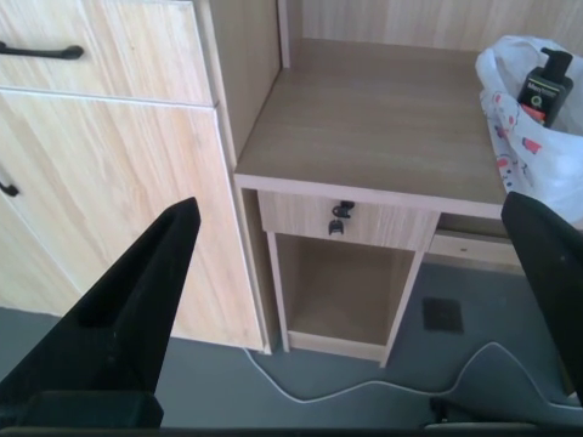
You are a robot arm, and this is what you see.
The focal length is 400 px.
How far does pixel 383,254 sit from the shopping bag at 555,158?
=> Roughly 0.664 m.
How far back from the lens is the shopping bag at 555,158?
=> About 0.420 m from the camera.
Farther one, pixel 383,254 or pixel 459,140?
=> Pixel 383,254, by depth.
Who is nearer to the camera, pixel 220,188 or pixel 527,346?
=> Pixel 220,188 is the nearer one.
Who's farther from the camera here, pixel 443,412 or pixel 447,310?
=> That's pixel 447,310.
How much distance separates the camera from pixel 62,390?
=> Its depth is about 0.071 m.
